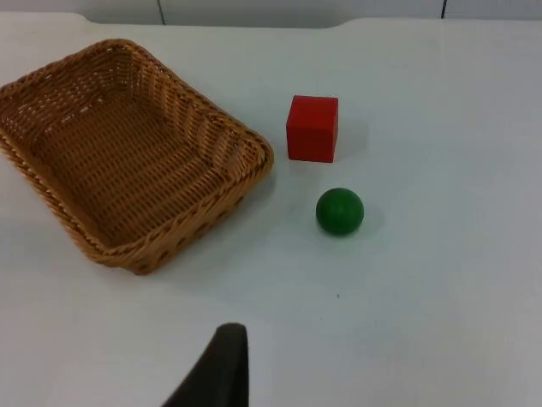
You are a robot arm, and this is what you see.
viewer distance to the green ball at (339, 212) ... 0.457 m
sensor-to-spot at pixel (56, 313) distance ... 0.446 m
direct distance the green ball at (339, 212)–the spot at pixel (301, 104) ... 0.136 m
